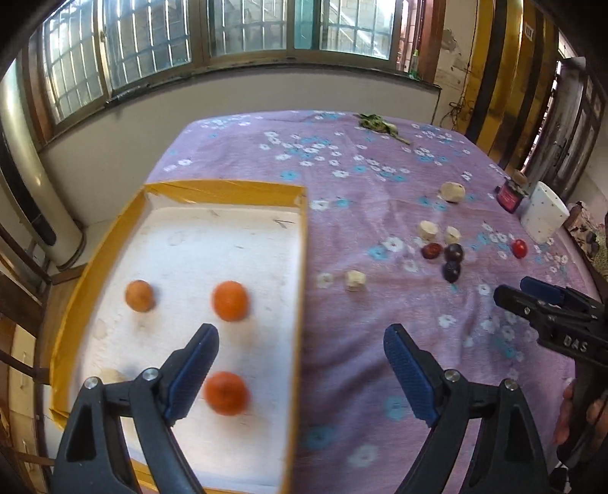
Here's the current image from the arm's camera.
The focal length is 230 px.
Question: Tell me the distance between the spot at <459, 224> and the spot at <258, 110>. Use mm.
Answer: 1142 mm

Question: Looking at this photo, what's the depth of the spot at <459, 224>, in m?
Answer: 0.297 m

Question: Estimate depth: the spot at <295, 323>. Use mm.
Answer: 205 mm

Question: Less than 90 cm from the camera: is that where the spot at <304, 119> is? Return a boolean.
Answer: true

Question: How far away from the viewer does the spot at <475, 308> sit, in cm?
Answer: 21.2 cm

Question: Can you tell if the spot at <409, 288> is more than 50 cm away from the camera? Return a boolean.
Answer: false

